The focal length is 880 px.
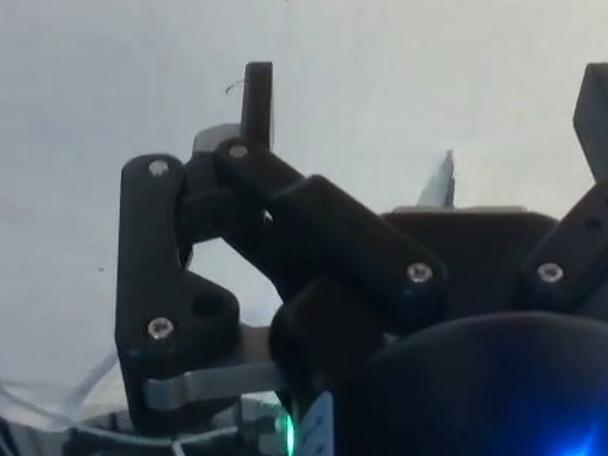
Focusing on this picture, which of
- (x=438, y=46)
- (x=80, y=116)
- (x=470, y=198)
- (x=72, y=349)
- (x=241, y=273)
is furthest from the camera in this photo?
(x=72, y=349)

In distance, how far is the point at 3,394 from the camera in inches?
33.26

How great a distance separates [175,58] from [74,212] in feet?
0.55

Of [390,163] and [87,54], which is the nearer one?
[87,54]

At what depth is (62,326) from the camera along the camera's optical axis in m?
0.76

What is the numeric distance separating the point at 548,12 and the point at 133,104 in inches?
10.46

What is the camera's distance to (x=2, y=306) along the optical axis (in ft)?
2.41

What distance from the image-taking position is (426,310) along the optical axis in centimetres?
13.3

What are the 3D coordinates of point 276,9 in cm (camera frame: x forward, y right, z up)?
(51.7, -1.6, 12.9)

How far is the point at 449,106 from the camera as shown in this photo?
57.2cm

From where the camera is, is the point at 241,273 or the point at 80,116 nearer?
the point at 80,116

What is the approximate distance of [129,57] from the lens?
54.3 centimetres

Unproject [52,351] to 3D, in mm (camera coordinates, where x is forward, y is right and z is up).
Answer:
(786, -222, -109)

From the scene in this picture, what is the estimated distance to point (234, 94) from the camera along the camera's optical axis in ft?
1.85

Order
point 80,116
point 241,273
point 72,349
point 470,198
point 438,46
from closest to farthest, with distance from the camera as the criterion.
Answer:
1. point 438,46
2. point 80,116
3. point 470,198
4. point 241,273
5. point 72,349

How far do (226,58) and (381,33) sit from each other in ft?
0.32

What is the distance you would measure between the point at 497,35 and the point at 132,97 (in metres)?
0.23

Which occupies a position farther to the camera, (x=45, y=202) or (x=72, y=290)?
(x=72, y=290)

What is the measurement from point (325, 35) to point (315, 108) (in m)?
0.06

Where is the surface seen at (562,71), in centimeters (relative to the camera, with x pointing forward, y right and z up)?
(55.0, 16.3, 9.9)

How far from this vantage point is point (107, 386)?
0.81 meters

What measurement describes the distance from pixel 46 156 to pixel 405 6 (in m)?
0.27

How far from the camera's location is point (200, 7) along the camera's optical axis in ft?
1.69
